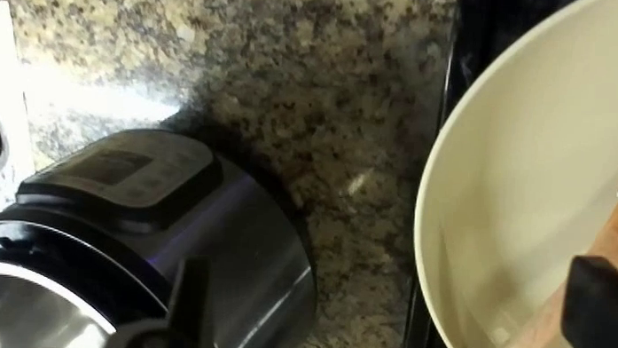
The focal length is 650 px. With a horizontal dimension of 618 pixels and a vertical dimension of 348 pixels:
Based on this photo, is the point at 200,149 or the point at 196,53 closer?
the point at 200,149

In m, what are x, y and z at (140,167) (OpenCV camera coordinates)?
(-0.113, -0.004, 0.431)

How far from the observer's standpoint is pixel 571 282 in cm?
16.2

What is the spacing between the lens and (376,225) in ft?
1.692

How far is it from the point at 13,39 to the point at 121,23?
12.5cm

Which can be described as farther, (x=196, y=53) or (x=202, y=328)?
(x=196, y=53)

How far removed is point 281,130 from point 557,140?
21.9 cm

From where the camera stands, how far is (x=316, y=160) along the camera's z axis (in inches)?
20.23

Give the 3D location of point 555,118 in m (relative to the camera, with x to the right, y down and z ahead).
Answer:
(0.131, -0.029, 0.357)

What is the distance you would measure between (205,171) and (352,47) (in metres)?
0.135

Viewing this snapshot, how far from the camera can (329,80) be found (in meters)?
0.484

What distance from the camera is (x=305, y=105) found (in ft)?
1.639

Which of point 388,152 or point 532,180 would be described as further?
point 388,152

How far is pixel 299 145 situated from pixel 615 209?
24.2 cm

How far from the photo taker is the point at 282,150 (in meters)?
0.522

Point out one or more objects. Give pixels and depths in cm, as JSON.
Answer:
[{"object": "electric multicooker", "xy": [242, 246], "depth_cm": 44.5}]

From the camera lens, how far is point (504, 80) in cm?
32.7

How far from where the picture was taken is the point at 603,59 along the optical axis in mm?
332
